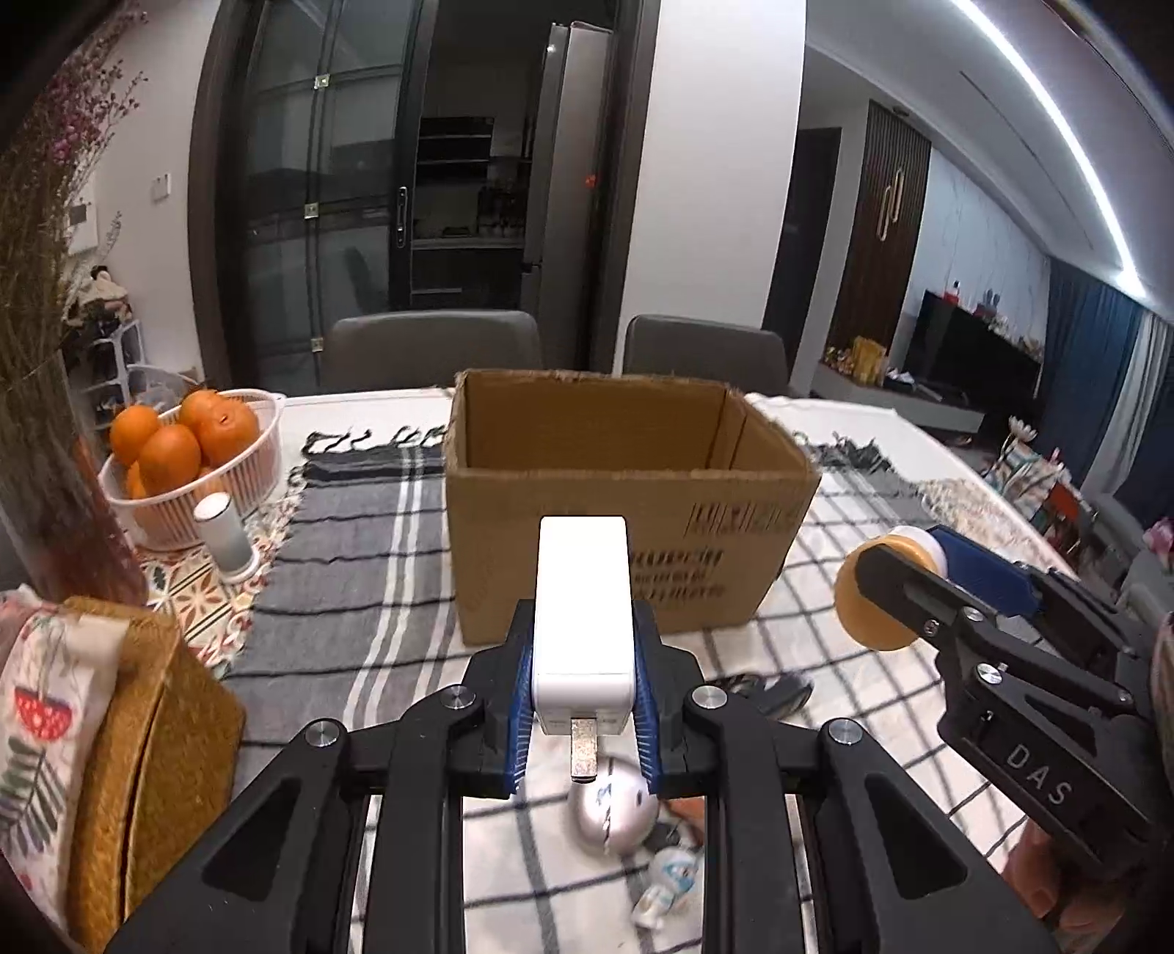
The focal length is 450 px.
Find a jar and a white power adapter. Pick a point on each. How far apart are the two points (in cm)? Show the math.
Jar: pixel (865, 621), depth ≈ 13.0 cm
White power adapter: pixel (584, 609), depth ≈ 10.2 cm
Gap across the image ≈ 9.9 cm
Depth gap = 13.0 - 10.2 = 2.8 cm
Distance = √(gap across the image² + depth gap²) = √(9.9² + 2.8²) = 10.3 cm
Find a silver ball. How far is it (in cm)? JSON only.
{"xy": [613, 807], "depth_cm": 19.8}
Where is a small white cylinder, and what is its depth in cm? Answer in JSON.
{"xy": [223, 536], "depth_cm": 29.3}
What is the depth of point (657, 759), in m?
0.066
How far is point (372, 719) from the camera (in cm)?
24.7
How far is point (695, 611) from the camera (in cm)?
31.7
